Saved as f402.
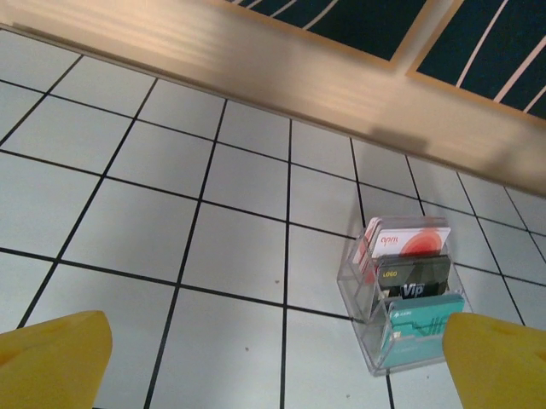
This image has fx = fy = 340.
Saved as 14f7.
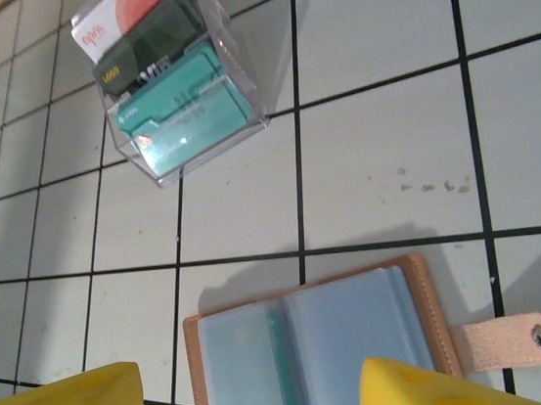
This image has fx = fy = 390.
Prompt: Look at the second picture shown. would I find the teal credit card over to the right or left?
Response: left

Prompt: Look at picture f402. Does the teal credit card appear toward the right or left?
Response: right

